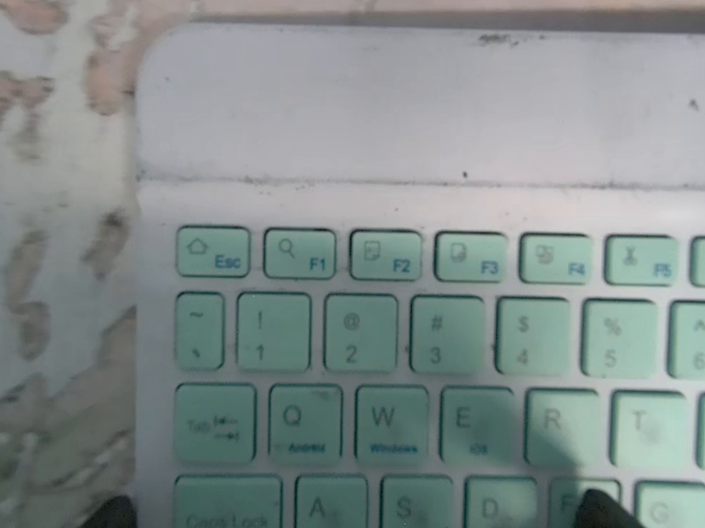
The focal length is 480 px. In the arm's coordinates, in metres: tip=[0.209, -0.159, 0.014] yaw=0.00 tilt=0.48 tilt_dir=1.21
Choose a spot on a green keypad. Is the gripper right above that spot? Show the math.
Green keypad: at (575, 111)
Spot straight below the gripper: (361, 485)
Error right in the picture ~ 0.040 m
Error up in the picture ~ 0.069 m
Picture right, in the arm's axes = (cos(yaw), sin(yaw)) = (cos(0.00), sin(0.00)) = (1.000, 0.000)
Picture up, in the arm's axes = (-sin(yaw), cos(yaw)) = (0.000, 1.000)
Move = error right * picture right + error up * picture up = 0.040 * (1.000, 0.000) + 0.069 * (0.000, 1.000) = (0.040, 0.069) m
Target = tip + move = (0.209, -0.159) + (0.040, 0.069) = (0.249, -0.090) m
Length of the move = sqrt(0.040**2 + 0.069**2) = 0.080 m
Lined up (within 0.02 m)? 0.080 >= 0.02, so no
